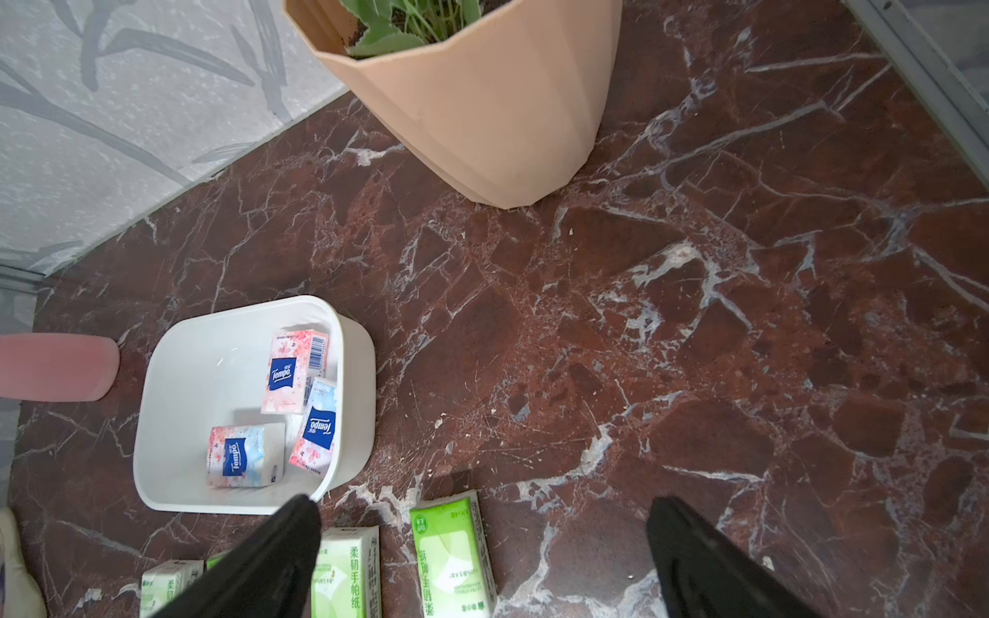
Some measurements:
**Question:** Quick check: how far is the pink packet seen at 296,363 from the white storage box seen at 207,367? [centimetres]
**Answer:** 14.8 centimetres.

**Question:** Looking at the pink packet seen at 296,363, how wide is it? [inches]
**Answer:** 2.1 inches.

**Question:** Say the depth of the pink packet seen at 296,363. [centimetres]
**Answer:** 33.5 centimetres.

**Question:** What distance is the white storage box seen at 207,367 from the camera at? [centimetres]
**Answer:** 39.6 centimetres.

